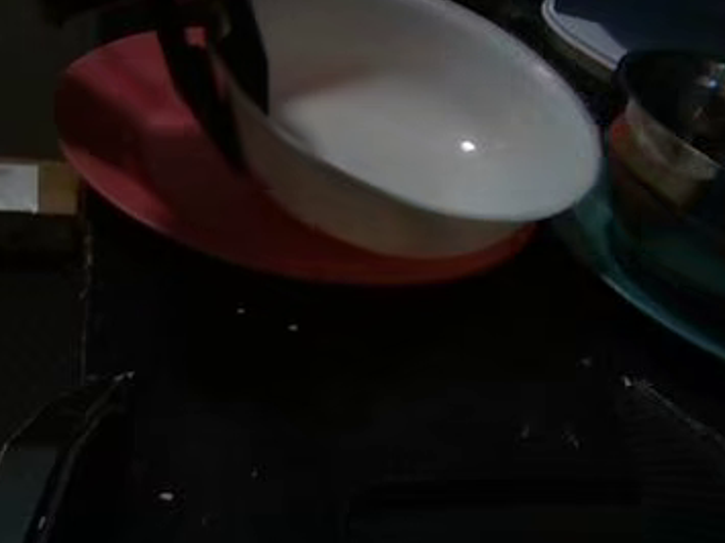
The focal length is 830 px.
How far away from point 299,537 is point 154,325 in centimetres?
8.8

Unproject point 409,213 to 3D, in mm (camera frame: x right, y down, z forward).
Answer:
(16, -21, 292)

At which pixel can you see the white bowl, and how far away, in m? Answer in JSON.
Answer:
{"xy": [395, 107], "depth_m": 0.394}

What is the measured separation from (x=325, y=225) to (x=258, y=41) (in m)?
0.070

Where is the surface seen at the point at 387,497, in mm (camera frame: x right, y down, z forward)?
(7, 66, 242)

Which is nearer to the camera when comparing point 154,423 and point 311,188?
point 154,423

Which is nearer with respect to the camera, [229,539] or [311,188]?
[229,539]

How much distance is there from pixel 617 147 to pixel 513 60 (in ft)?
0.220

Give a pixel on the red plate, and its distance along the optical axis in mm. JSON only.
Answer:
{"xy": [139, 158], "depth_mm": 325}

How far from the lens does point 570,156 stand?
1.146ft

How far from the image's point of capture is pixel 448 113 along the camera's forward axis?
394mm

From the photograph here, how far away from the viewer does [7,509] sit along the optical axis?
7.5 centimetres

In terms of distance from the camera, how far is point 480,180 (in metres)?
0.372

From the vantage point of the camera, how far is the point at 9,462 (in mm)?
80

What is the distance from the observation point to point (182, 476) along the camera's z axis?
0.720ft

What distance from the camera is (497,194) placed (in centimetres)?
36.0

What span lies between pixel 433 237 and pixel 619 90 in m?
0.119

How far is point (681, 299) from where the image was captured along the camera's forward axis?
347 mm

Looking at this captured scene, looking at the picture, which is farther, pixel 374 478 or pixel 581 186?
pixel 581 186
